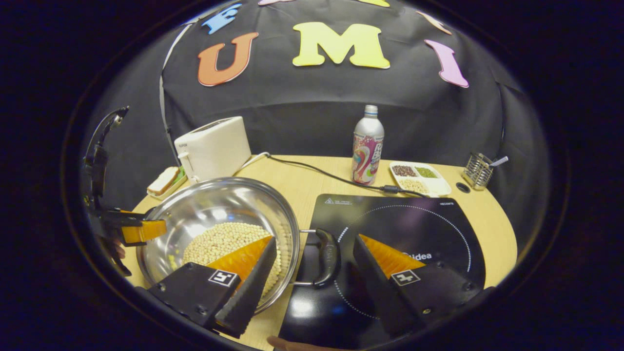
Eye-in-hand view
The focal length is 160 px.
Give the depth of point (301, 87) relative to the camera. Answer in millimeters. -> It's 481 millimeters away.
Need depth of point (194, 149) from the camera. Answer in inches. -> Looks like 10.7 inches.
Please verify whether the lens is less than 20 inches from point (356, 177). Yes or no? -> Yes
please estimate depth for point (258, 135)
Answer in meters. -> 0.610 meters from the camera.
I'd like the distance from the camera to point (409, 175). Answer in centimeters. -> Looks like 36.6 centimeters.
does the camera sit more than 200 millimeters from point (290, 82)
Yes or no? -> Yes
